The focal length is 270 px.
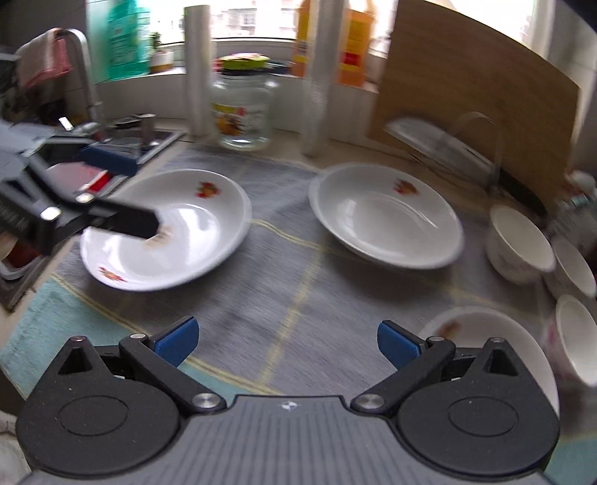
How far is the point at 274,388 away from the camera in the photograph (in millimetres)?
189

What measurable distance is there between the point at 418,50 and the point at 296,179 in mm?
269

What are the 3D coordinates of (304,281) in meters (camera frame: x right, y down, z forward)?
(0.016, 0.024, 0.256)

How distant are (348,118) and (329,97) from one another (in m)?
0.092

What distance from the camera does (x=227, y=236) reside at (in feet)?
0.913

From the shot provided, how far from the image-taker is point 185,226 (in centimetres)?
29.2

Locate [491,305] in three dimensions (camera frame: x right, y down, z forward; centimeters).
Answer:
(22.7, 5.6, 24.4)

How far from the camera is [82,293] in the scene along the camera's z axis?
0.221 metres

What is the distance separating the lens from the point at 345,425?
0.152 feet

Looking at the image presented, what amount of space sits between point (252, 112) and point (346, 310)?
314 mm

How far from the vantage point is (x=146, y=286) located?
7.91 inches

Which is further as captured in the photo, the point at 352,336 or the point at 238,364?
the point at 352,336

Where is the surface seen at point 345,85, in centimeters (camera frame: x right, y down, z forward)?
(9.8, -28.6, 39.7)

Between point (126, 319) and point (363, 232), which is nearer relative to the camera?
point (126, 319)

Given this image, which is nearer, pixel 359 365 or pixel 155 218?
pixel 155 218

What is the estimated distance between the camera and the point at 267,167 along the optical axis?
379 millimetres

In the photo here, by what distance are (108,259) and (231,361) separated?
166 mm

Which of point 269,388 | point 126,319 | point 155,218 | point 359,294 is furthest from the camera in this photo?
point 359,294

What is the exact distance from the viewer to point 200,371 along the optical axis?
19.2cm

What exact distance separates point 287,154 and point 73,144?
322 mm

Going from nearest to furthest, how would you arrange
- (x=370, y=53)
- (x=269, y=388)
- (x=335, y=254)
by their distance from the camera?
(x=269, y=388) → (x=335, y=254) → (x=370, y=53)

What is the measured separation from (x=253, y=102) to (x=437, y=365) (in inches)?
15.91

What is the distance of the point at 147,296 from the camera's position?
0.227 m
